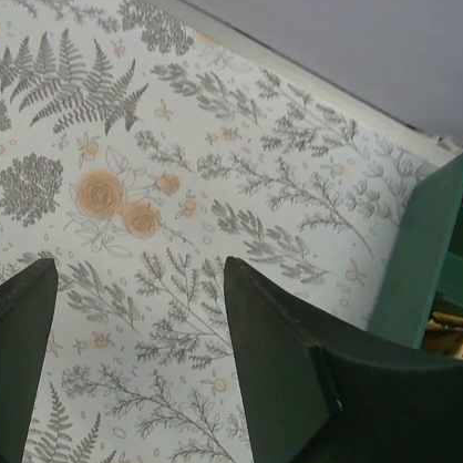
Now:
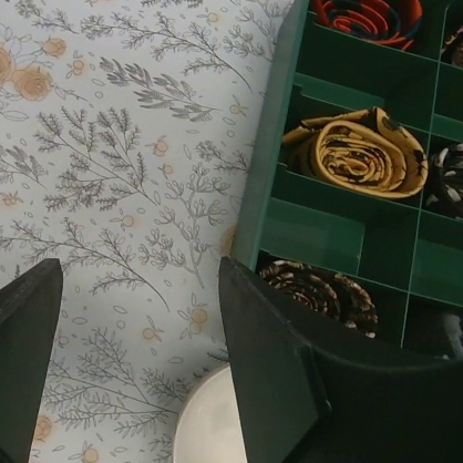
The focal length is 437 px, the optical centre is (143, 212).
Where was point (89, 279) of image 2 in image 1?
[170, 444]
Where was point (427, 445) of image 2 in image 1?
on the gripper
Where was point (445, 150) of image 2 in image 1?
out of view
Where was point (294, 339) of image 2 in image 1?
on the gripper
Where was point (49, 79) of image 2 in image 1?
[158, 216]
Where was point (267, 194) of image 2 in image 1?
hidden
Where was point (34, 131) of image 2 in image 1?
[136, 271]
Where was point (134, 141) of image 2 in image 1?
hidden
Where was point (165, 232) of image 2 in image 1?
hidden
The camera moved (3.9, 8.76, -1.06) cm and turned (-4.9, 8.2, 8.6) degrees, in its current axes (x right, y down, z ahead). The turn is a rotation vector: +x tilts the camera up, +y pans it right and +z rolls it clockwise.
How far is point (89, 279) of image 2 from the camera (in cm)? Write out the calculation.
Match in image 1: (170, 444)
Lens distortion: small
Without the rotation = (170, 444) rotated by (4.9, -8.2, -8.6) degrees = (138, 396)
Shift in y = 396 - 279 = 117 px
Pixels from centre = 396 - 212 = 184 px
Depth = (focal length * move down - pixels from centre * move ahead) / shift = (437 * 8.76 - 184 * (-1.06)) / 117 = (3828.12 - (-195.04)) / 117 = 4023.16 / 117 = 34.4 cm
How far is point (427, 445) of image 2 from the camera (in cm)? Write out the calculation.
Match in image 1: it moves with the camera, so can't triangulate
Depth by eye ≈ 4.6 cm
